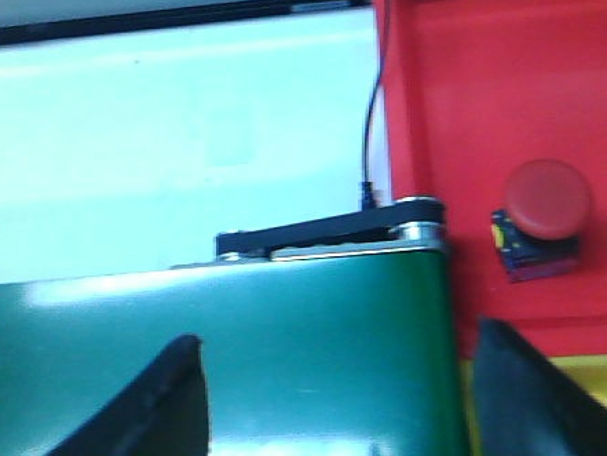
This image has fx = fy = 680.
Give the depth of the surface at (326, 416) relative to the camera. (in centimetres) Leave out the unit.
28.6

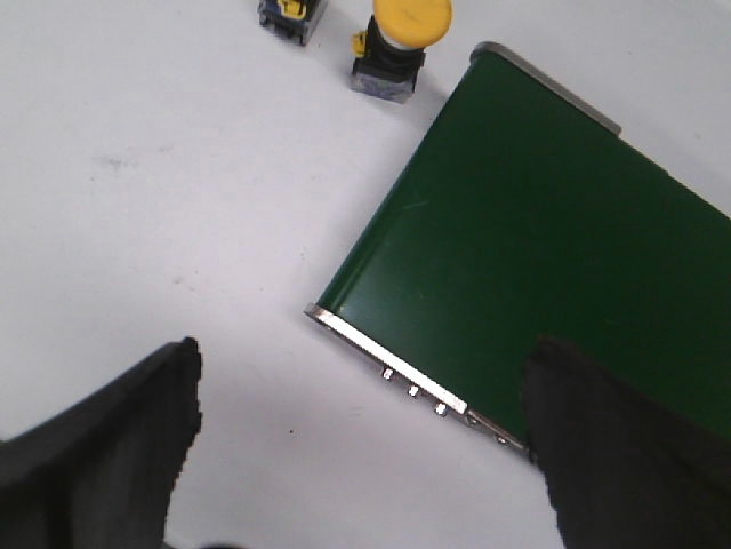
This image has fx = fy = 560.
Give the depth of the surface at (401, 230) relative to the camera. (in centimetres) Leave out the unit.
25.2

